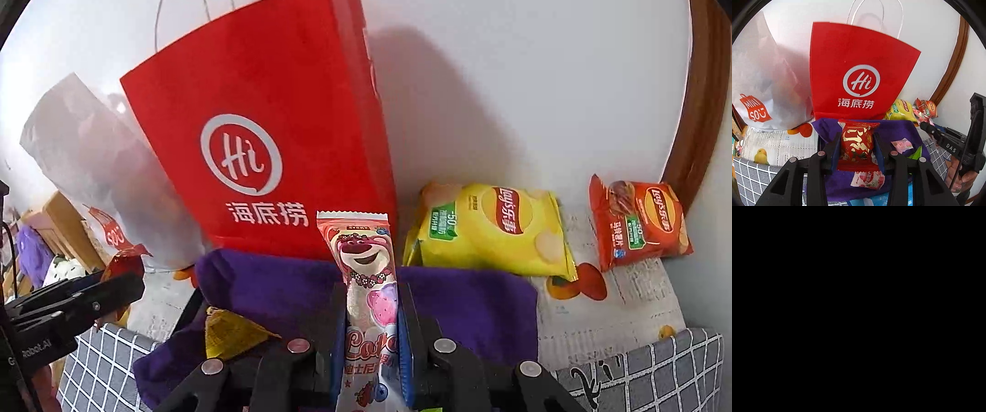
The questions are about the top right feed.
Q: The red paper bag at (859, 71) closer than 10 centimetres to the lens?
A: nope
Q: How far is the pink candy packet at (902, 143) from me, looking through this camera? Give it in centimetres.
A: about 27.2 centimetres
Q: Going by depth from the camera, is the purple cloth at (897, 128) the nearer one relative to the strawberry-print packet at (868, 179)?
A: nope
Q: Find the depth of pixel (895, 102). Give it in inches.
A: about 14.7 inches
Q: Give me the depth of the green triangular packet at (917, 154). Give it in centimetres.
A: about 21.4 centimetres
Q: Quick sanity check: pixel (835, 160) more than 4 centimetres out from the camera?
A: yep
